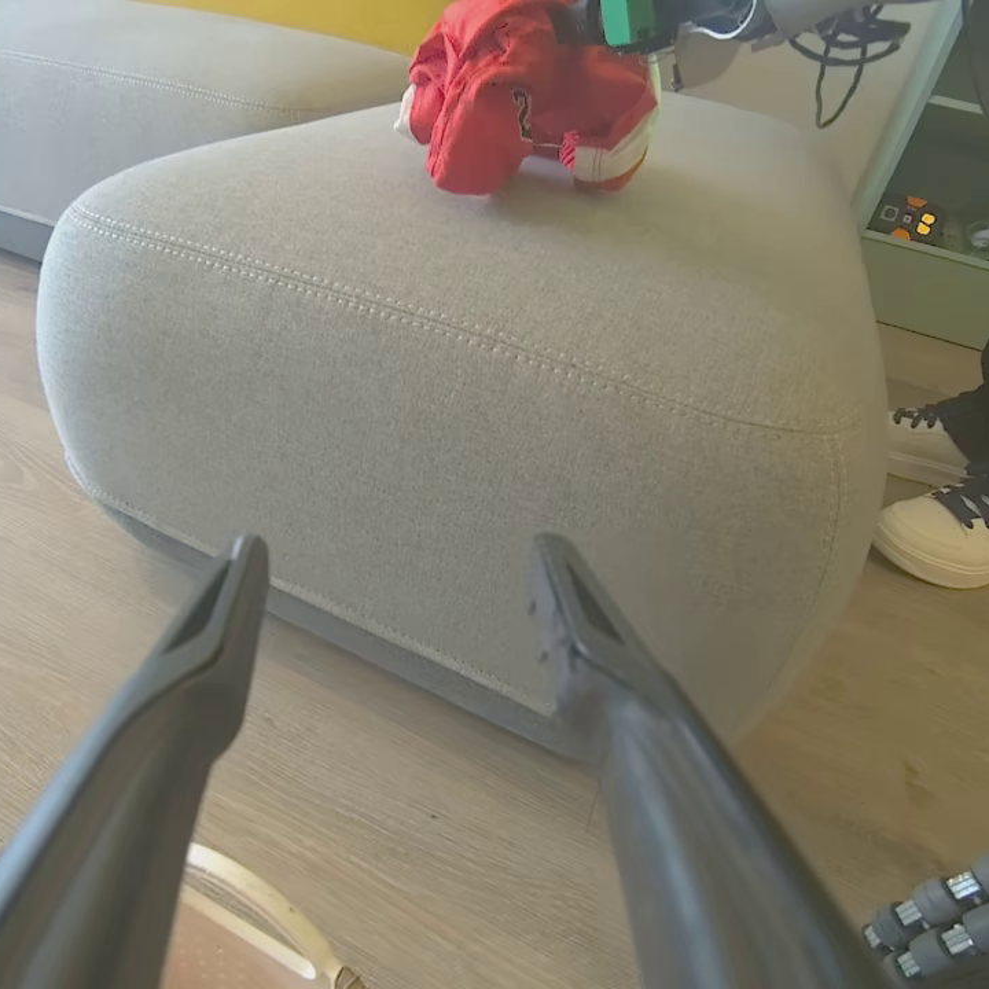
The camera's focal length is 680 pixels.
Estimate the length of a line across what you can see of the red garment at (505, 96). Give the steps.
True size ≈ 16.1 cm
Endpoints: (404, 96), (657, 96)
Apparent size = 657 − 404 = 253 px
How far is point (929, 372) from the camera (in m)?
1.232
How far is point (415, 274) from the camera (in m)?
0.380
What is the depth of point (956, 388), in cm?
118.5
